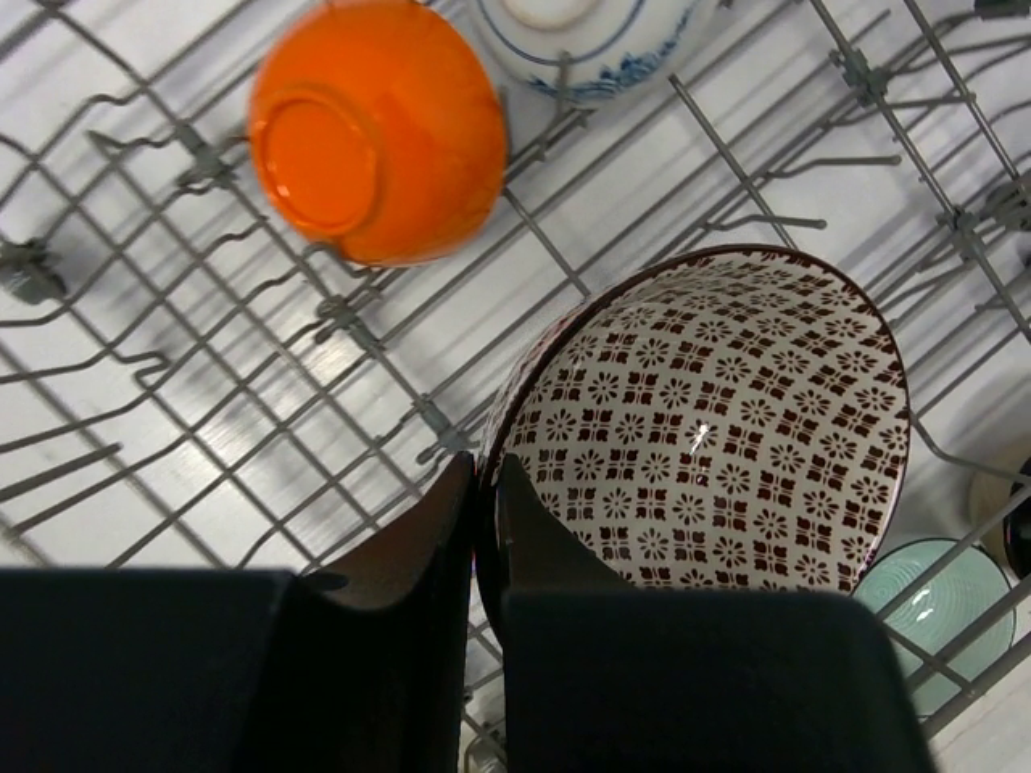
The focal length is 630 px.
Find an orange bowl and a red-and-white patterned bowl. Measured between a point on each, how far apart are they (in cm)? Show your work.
Orange bowl: pixel (379, 131), depth ≈ 23.3 cm
Red-and-white patterned bowl: pixel (725, 419), depth ≈ 19.0 cm
Difference in the image plane ≈ 15.5 cm
Depth difference = 23.3 - 19.0 = 4.3 cm
Total distance = sqrt(difference in the image plane^2 + depth difference^2) = sqrt(15.5^2 + 4.3^2) = 16.1 cm
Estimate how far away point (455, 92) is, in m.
0.24
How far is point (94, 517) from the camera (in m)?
0.36
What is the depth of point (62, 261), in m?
0.33
